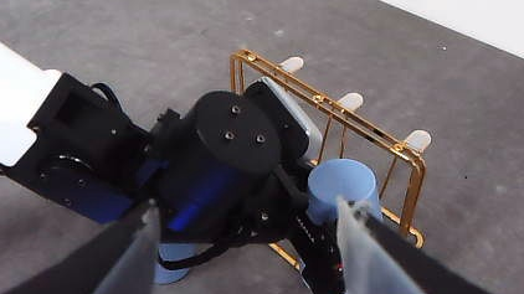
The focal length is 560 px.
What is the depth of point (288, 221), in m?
0.375
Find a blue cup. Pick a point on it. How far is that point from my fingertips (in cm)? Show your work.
Where the fingertips would meet: at (257, 215), depth ≈ 13.4 cm
Blue cup: at (345, 178), depth ≈ 37.7 cm
Forward = object depth - fingertip depth = 37.7 - 13.4 = 24.3 cm
Right of the fingertips ≈ 5.9 cm
Down from the fingertips ≈ 2.2 cm
Straight-line distance = sqrt(forward^2 + right^2 + down^2) = sqrt(24.3^2 + 5.9^2 + 2.2^2) = 25.1 cm
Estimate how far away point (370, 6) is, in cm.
95.2
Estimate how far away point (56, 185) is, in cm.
35.3
